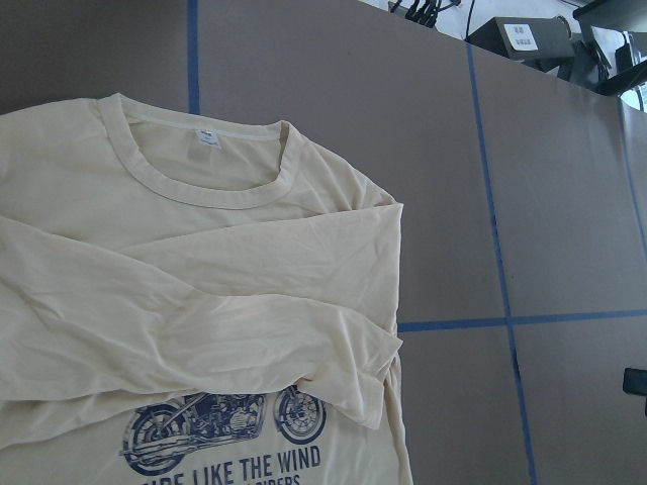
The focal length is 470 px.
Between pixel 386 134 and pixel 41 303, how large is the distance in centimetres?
39.7

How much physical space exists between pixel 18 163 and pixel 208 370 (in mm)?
210

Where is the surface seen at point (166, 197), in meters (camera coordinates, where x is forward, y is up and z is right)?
(0.402, 0.041, -0.135)

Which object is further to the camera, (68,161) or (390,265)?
(390,265)

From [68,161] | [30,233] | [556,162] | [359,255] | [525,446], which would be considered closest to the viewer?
[30,233]

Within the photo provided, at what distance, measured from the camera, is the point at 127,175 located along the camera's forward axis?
1.272 feet

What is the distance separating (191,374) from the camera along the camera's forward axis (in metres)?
0.36

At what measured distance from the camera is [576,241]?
2.370 ft

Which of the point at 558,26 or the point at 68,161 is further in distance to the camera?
the point at 558,26

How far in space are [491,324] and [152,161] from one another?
0.43m

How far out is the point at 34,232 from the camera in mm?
342

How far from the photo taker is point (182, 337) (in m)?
0.37

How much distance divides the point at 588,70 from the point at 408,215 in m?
0.74

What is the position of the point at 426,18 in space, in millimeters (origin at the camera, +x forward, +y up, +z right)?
(741, 358, 161)

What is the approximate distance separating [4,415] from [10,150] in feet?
0.61

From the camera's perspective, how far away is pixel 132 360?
1.119 ft

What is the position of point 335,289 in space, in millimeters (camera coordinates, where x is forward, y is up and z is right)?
(466, -44, 11)

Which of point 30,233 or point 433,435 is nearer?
point 30,233

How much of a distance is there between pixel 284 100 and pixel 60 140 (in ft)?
0.73

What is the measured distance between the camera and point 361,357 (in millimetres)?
455

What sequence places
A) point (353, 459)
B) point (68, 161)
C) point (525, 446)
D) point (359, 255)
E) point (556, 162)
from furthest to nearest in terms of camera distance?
point (556, 162) → point (525, 446) → point (359, 255) → point (353, 459) → point (68, 161)

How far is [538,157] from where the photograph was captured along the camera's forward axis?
0.72 m

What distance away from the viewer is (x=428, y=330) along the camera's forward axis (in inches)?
20.75
